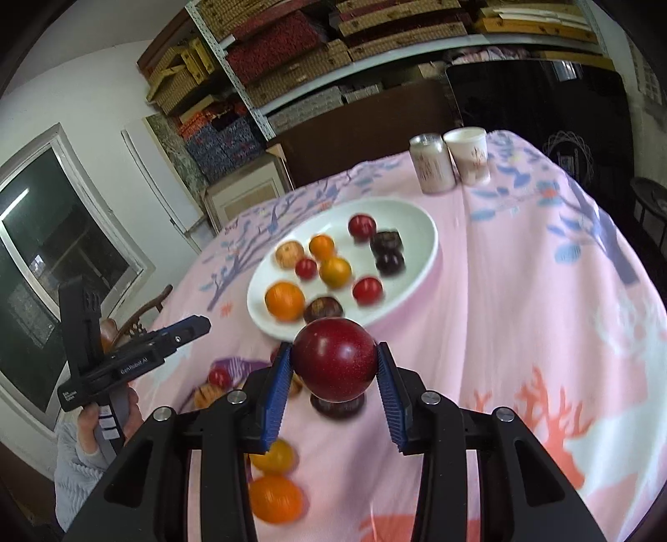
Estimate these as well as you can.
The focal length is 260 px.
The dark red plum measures 3.9 centimeters across.
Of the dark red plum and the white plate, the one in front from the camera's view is the dark red plum.
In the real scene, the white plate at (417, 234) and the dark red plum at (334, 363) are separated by 24.5 centimeters, point to point.
